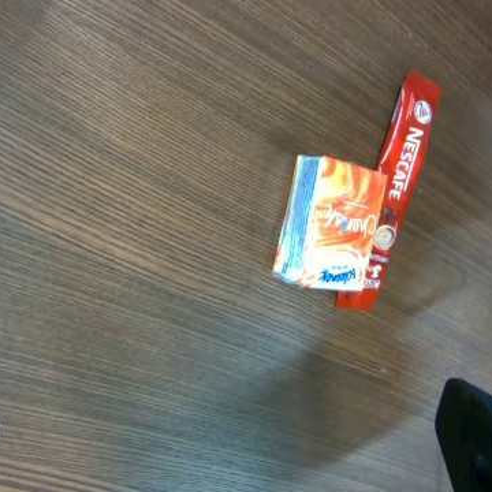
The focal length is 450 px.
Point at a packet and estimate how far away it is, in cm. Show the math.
Location: (335, 197)
Opposite edges: (315, 288), (343, 161)
Span in the image = √((343 - 315)² + (288 - 161)²) = 130 px
Real span ≈ 7.3 cm
Depth = focal length · real span / span in the image = 450 · 7.3 / 130 = 25.3 cm
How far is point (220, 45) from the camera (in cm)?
23.9
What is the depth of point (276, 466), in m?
0.304
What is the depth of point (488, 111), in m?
0.319
